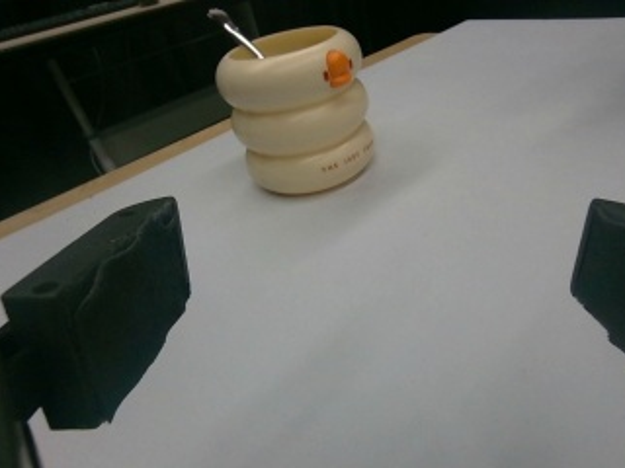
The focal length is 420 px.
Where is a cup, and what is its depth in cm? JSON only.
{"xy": [293, 92], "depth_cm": 26.3}
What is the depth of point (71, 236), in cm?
33.3
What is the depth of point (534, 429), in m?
0.148
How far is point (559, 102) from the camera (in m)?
0.370
